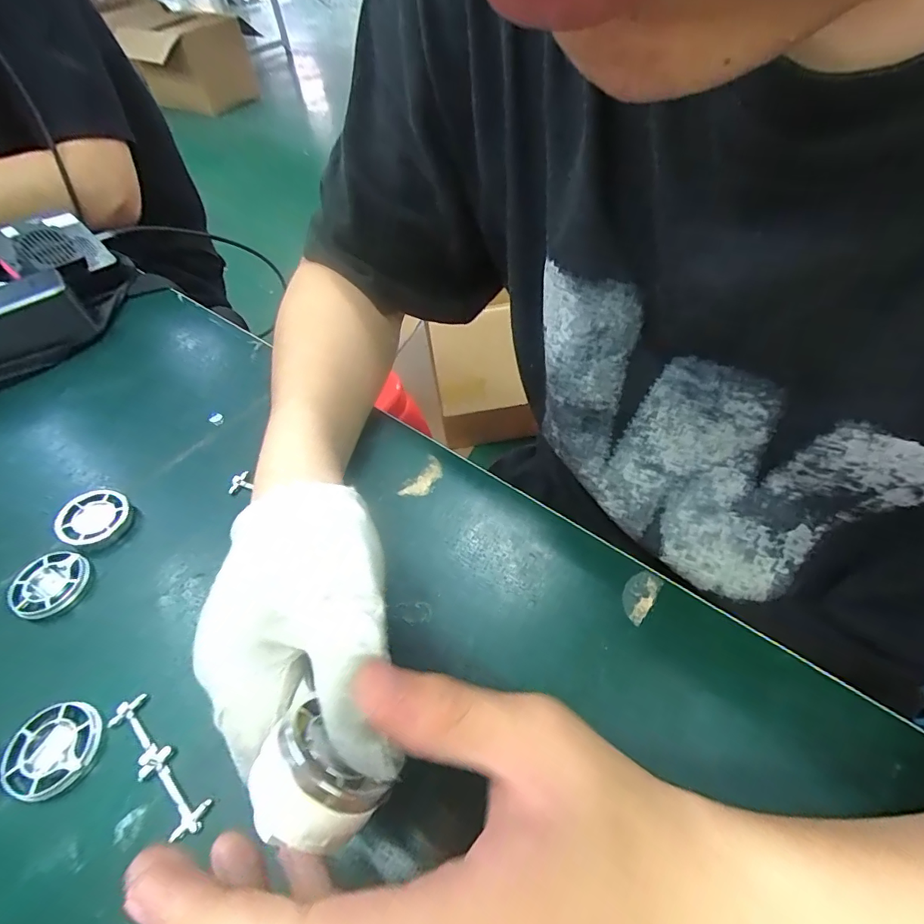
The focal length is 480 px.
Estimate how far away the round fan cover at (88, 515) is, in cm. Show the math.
Endpoints: (53, 528), (132, 508)
Actual span ≈ 5.2 cm
Span in pixels = √((132 − 53)² + (528 − 508)²) = 81 px
Depth = focal length × actual span ÷ span in pixels = 480 × 5.2 ÷ 81 = 30.8 cm
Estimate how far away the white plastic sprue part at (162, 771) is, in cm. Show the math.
Endpoints: (124, 700), (196, 833)
Actual span ≈ 6.9 cm
Span in pixels = √((196 − 124)² + (833 − 700)²) = 151 px
Depth = focal length × actual span ÷ span in pixels = 480 × 6.9 ÷ 151 = 21.9 cm
